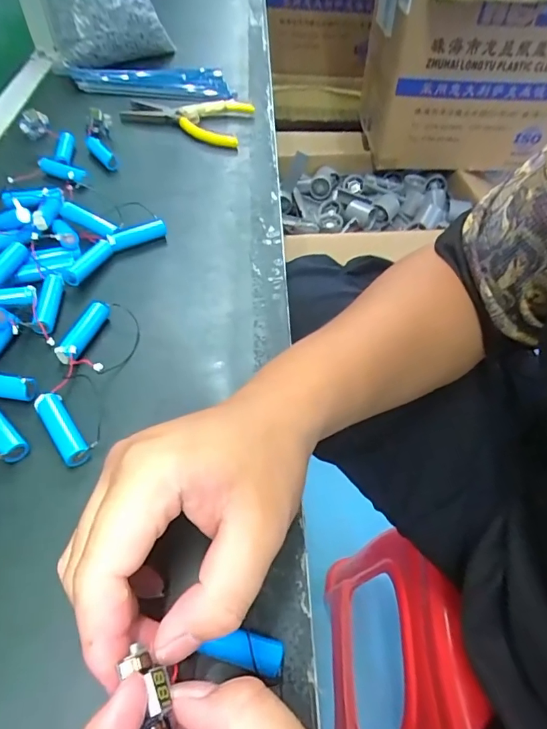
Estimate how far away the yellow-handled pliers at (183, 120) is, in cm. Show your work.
Edge pixels: (119, 116), (237, 138)
Real size across the view ≈ 14.3 cm
Apparent size = √((237 − 119)² + (138 − 116)²) = 120 px
Focal length ≈ 450 px
Depth = focal length × real size ÷ apparent size = 450 × 14.3 ÷ 120 = 53.6 cm
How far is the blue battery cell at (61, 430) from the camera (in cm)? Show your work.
Edge pixels: (41, 393), (82, 464)
Real size across the view ≈ 4.9 cm
Apparent size = √((82 − 41)² + (464 − 393)²) = 82 px
Depth = focal length × real size ÷ apparent size = 450 × 4.9 ÷ 82 = 26.9 cm
